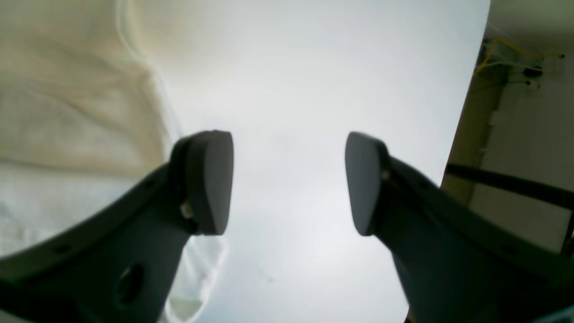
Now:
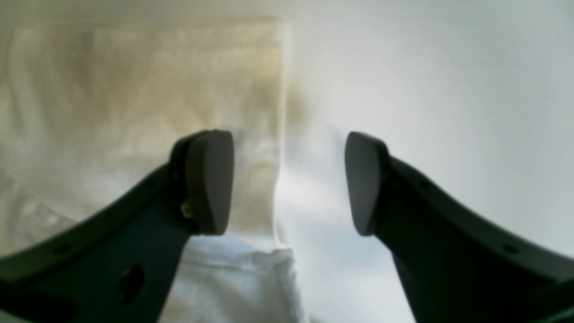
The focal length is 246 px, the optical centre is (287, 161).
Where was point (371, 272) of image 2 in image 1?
[230, 97]
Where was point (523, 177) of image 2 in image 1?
[330, 17]
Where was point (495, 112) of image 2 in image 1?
out of view
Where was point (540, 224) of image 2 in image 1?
[346, 53]
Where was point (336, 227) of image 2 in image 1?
[195, 62]
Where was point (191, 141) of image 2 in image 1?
on the gripper
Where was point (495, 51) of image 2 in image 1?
out of view
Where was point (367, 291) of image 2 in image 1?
[230, 113]
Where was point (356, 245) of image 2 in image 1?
[214, 76]
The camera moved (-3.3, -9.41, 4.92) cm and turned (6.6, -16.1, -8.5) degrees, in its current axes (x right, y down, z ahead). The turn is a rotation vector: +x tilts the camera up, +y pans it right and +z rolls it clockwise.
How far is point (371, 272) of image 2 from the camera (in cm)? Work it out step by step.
In image 1: (230, 97)
Lens distortion: small
With the camera's turn undone = (230, 97) rotated by (-6.6, 16.1, 8.5) degrees = (308, 125)
Parallax in y = 125 − 272 = -147 px
Pixels from centre = 125 − 161 = -36 px
Depth = (focal length × move down − pixels from centre × move ahead) ÷ parallax = (246 × (-9.41) − (-36) × 4.92) ÷ (-147) = (-2314.86 − (-177.12)) ÷ (-147) = -2137.74 ÷ (-147) = 14.5 cm
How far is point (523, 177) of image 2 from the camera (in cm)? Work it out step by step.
In image 1: (330, 17)
Lens distortion: small
With the camera's turn undone = (330, 17) rotated by (-6.6, 16.1, 8.5) degrees = (422, 54)
Parallax in y = 54 − 177 = -123 px
Pixels from centre = 54 − 161 = -107 px
Depth = (focal length × move down − pixels from centre × move ahead) ÷ parallax = (246 × (-9.41) − (-107) × 4.92) ÷ (-123) = (-2314.86 − (-526.44)) ÷ (-123) = -1788.42 ÷ (-123) = 14.5 cm
